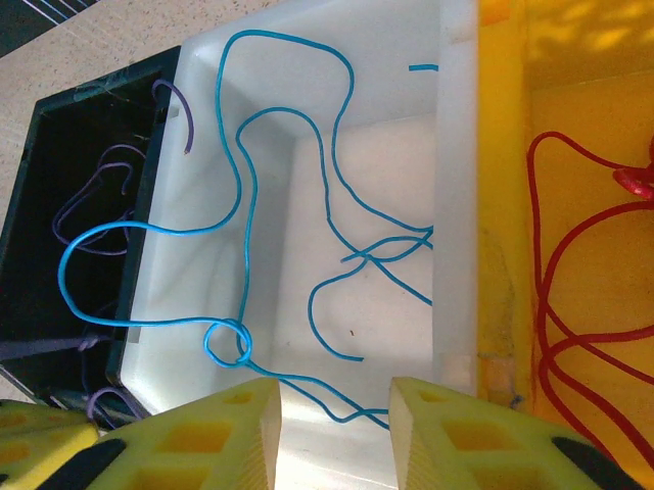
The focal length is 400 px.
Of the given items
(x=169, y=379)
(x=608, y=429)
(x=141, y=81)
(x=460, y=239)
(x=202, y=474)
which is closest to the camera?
(x=202, y=474)

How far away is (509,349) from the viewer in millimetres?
84

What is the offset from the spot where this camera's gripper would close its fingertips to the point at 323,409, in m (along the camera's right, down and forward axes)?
(-0.004, 0.040, 0.092)

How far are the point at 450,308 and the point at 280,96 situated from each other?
13.3 centimetres

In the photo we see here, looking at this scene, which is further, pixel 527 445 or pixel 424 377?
pixel 424 377

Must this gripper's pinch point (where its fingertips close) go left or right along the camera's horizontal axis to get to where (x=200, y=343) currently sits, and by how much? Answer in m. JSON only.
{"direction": "left", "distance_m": 0.058}

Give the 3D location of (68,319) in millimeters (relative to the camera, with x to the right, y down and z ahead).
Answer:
(-158, 43, 241)

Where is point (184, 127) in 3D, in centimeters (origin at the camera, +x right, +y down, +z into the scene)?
(-5.9, -5.0, 16.2)

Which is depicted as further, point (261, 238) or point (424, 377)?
point (261, 238)

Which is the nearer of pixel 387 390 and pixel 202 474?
pixel 202 474

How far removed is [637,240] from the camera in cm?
14.0

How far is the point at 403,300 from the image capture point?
7.03 inches

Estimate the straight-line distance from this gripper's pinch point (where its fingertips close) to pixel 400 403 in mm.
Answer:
19

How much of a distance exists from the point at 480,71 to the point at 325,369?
14.1 centimetres

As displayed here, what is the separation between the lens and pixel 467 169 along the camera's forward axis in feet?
0.31

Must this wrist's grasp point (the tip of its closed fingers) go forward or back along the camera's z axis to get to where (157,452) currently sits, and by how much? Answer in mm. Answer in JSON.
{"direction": "back", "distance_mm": 31}

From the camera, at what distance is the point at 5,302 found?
21.4 centimetres

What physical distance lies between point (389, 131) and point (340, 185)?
0.119 feet

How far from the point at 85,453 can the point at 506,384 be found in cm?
7.8

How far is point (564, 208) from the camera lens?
15.2cm

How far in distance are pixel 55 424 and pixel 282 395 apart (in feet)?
0.31

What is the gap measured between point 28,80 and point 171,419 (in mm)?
529

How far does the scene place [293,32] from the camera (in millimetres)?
143

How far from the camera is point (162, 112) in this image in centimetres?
16.6

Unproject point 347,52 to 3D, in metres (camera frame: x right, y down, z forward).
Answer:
(0.007, -0.074, 0.150)

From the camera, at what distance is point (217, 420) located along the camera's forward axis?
0.07 m

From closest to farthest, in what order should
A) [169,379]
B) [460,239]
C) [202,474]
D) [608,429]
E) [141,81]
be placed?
[202,474]
[460,239]
[608,429]
[169,379]
[141,81]
